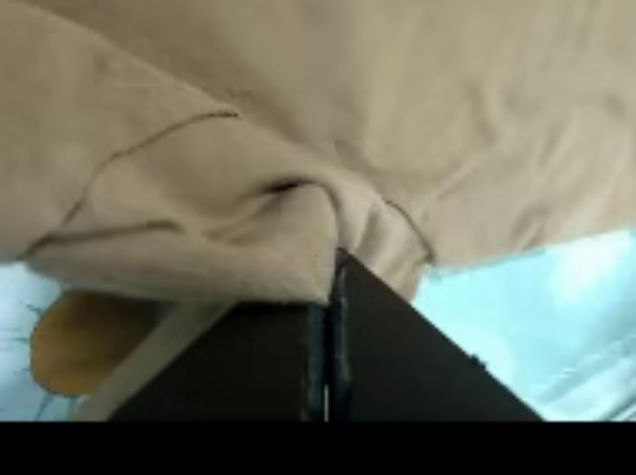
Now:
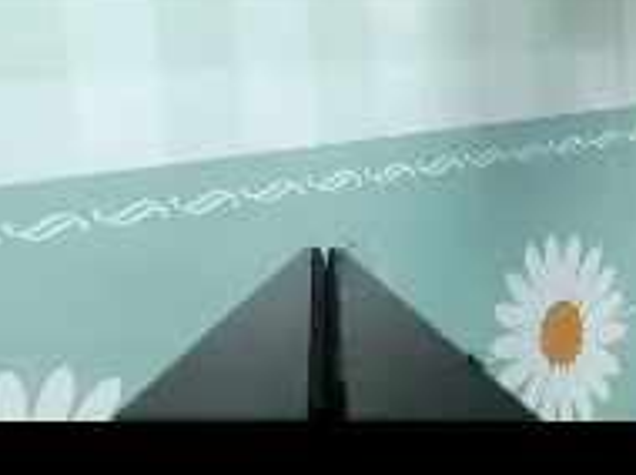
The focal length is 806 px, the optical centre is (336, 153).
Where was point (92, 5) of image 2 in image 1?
out of view
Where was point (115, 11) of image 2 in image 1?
out of view
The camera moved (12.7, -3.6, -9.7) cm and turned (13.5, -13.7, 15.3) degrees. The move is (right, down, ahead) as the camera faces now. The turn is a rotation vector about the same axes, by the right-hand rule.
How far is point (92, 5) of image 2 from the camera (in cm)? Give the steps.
In image 1: out of view, so can't triangulate
Depth ≈ 32.4 cm
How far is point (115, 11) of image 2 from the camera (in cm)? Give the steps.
In image 1: out of view, so can't triangulate
Depth ≈ 32.9 cm
